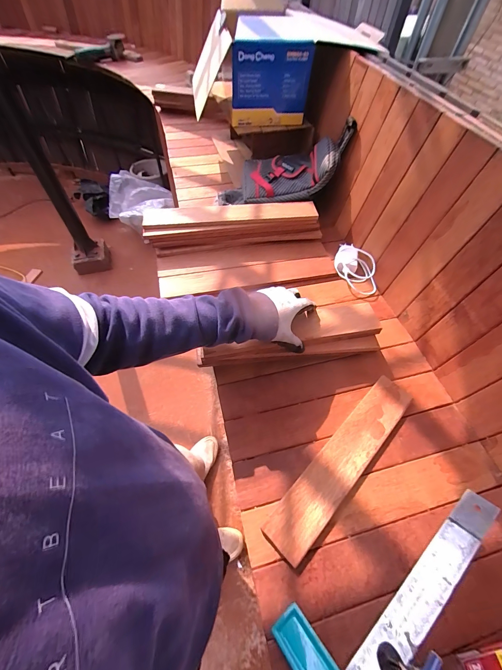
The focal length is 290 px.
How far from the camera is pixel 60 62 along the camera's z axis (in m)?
1.727

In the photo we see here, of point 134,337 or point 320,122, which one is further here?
point 320,122

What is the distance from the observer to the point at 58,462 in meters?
0.186

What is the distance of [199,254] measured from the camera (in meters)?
0.716

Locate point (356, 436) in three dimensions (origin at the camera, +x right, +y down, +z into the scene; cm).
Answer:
(17.5, 16.8, 48.6)

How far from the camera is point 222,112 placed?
1.105 metres

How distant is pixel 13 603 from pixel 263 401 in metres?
0.407

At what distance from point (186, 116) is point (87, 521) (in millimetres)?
1421

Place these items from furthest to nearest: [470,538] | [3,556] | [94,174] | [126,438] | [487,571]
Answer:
1. [94,174]
2. [487,571]
3. [470,538]
4. [126,438]
5. [3,556]

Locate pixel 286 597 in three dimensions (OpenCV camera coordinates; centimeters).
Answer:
(4.5, 33.5, 38.1)

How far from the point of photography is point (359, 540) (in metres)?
0.419

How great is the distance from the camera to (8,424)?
0.171 metres

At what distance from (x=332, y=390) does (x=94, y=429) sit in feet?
1.379

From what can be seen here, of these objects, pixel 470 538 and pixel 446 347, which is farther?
pixel 446 347

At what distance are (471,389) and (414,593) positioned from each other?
1.062 ft

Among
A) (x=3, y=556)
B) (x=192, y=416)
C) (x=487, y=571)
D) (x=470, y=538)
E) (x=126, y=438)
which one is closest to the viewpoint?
(x=3, y=556)

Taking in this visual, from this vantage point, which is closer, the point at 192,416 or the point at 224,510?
the point at 224,510

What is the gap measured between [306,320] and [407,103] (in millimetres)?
461

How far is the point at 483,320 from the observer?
18.56 inches

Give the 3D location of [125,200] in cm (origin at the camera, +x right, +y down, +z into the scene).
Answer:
(-84.4, -90.7, 189.6)

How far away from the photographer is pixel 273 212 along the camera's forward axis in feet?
2.284

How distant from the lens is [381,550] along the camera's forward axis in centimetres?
41.4

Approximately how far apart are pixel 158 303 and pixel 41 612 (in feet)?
1.029
